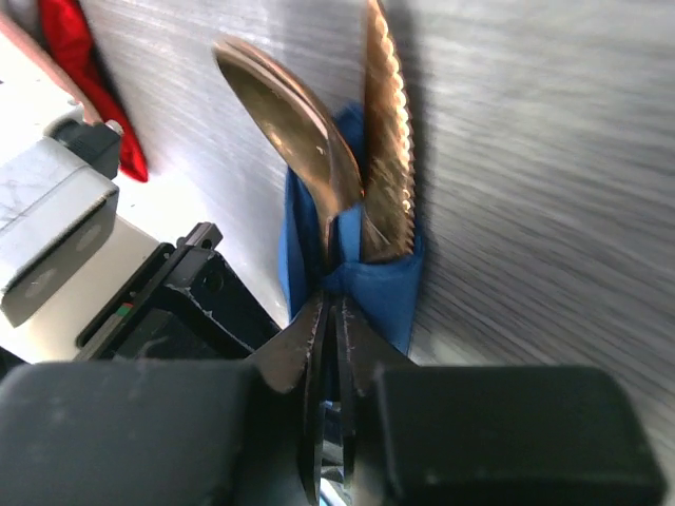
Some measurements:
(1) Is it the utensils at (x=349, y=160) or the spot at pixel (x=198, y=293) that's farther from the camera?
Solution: The spot at pixel (x=198, y=293), I'd say.
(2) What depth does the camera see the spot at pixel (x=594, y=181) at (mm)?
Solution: Estimated at 61 millimetres.
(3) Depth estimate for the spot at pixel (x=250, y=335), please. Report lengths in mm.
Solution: 162 millimetres from the camera.
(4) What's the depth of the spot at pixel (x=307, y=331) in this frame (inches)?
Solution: 4.0 inches.
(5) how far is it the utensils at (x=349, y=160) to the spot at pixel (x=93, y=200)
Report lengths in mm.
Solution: It comes to 71 millimetres.
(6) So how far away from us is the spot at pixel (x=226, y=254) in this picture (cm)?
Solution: It's about 29.3 centimetres away.
